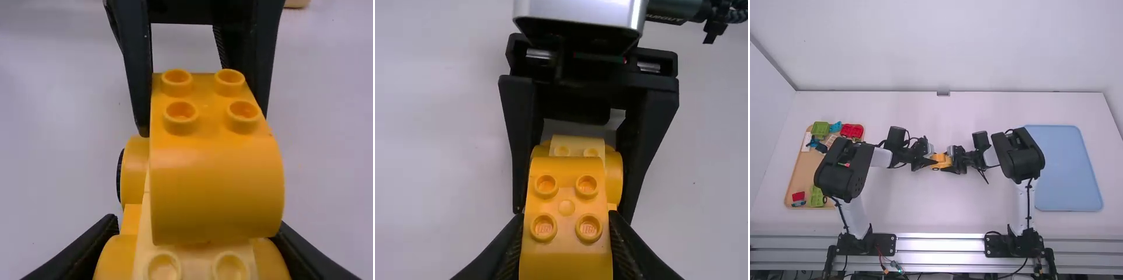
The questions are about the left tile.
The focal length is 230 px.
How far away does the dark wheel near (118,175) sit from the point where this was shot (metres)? 0.092 m
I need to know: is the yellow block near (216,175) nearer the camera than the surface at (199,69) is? yes
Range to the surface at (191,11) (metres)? 0.125 m
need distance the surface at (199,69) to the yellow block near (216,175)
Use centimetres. 16.5 cm
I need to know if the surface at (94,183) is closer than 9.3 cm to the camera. no
